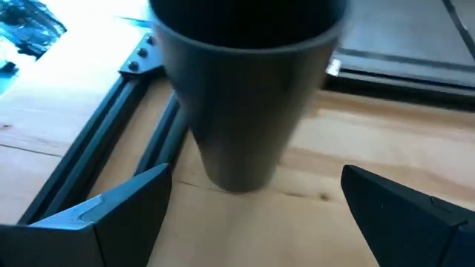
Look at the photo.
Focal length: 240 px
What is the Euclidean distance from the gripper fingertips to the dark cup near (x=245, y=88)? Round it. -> It's 5 cm.
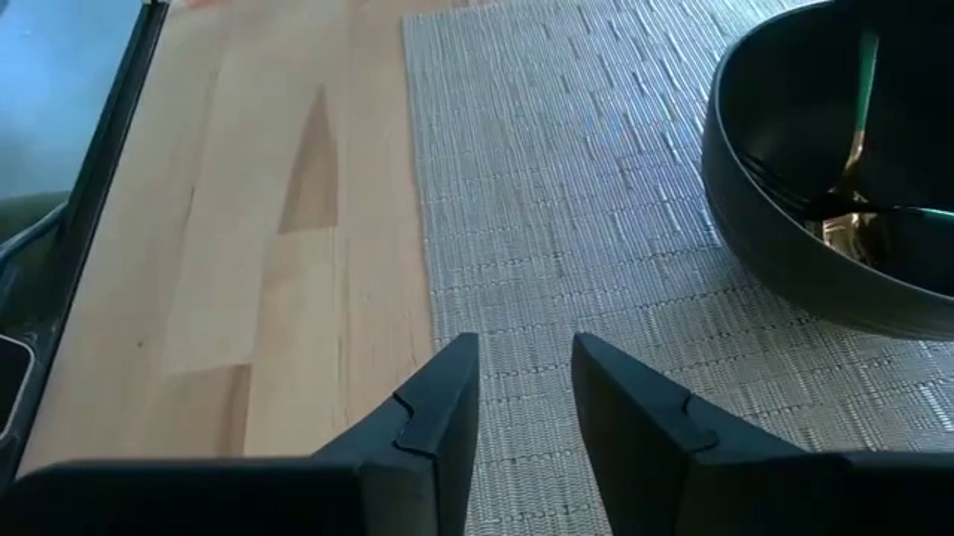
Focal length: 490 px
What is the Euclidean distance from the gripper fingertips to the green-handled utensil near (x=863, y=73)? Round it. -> It's 21 cm.
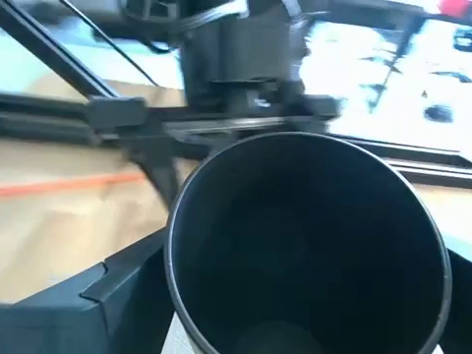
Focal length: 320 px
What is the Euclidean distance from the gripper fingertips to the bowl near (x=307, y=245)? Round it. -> It's 2 cm.
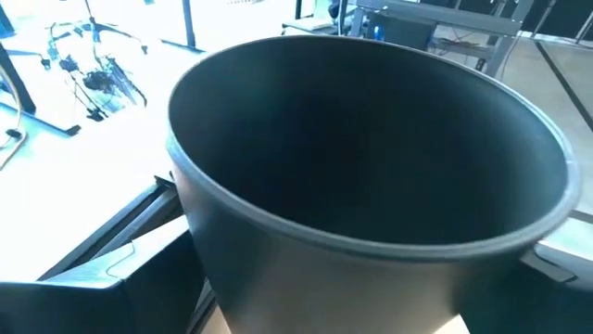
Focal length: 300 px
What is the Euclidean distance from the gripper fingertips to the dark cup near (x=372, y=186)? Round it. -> It's 3 cm.
